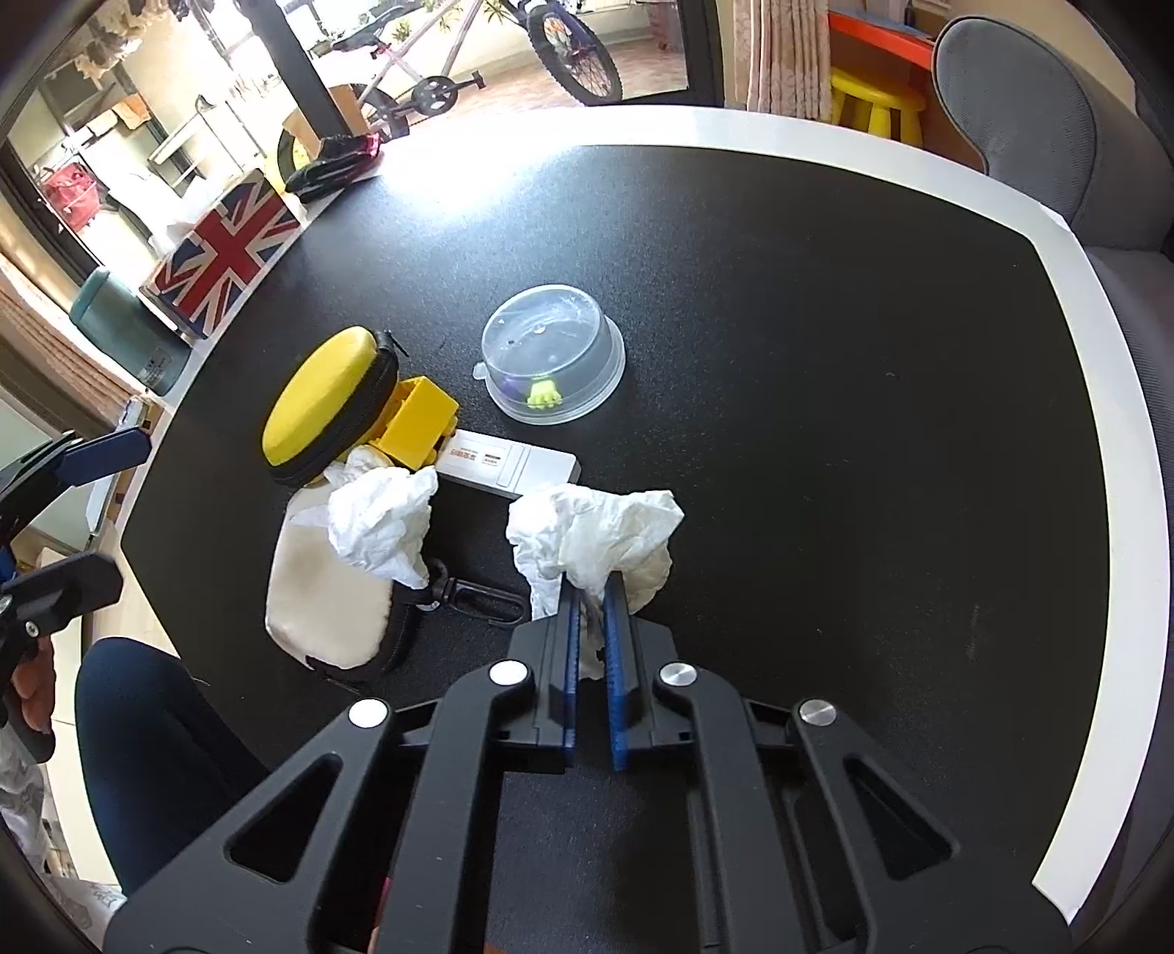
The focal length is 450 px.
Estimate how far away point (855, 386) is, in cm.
15.5
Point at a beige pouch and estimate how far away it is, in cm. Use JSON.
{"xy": [324, 594], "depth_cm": 14.8}
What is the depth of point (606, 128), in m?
0.289
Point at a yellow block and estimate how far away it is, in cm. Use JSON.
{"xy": [417, 421], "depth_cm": 16.0}
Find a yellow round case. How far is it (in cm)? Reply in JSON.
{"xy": [324, 401], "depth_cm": 14.6}
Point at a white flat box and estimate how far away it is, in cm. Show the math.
Location: (506, 465)
Opposite edges: (501, 495), (514, 441)
Size in the image = √((514 - 501)² + (495 - 441)²) = 56 px
Actual size ≈ 2.1 cm
Distance from the camera = focal length · actual size / size in the image = 450 · 2.1 / 56 = 16.9 cm
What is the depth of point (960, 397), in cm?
14.1
